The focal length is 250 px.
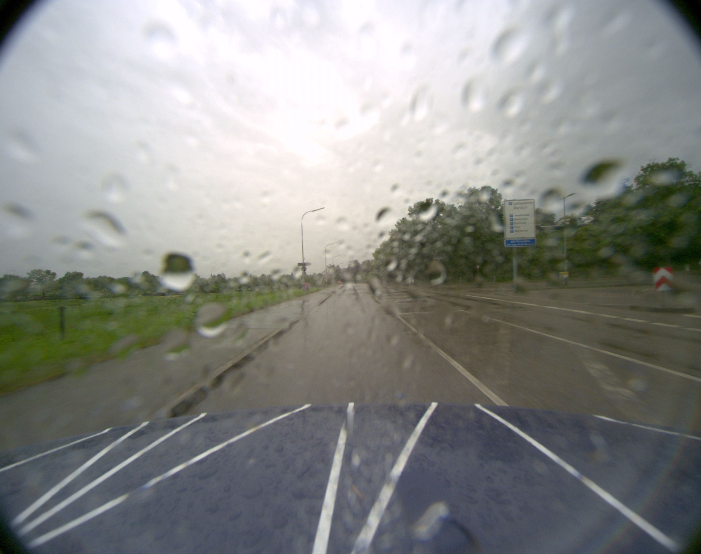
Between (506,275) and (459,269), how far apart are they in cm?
874

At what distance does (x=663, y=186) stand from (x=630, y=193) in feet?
8.61

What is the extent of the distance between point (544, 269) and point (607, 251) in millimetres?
6809

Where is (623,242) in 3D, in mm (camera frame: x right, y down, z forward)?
(35036, -4756, 31787)

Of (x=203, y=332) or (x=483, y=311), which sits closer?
(x=203, y=332)

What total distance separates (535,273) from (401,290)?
893 inches

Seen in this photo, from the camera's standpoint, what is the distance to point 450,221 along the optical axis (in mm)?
43114

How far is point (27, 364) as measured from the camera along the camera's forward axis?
14.1ft

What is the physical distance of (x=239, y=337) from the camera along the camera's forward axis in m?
6.96

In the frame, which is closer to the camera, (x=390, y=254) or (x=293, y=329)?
(x=293, y=329)

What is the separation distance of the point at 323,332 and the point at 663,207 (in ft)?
149

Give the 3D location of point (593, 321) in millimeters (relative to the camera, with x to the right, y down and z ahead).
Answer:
(7515, 1308, 7663)

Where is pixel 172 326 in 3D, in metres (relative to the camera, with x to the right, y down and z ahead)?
(-5.33, 1.38, 7.32)

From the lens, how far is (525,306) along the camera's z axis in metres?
11.4

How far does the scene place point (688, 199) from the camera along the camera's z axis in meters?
27.7

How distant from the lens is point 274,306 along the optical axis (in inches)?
569

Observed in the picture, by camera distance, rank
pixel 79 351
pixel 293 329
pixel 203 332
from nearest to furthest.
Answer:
pixel 79 351, pixel 203 332, pixel 293 329

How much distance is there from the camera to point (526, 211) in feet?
51.6

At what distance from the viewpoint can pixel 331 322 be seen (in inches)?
378

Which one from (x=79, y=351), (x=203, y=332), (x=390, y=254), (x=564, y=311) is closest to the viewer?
(x=79, y=351)

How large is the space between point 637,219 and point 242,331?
4347cm

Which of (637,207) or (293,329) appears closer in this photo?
(293,329)

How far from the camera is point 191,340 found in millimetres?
6474
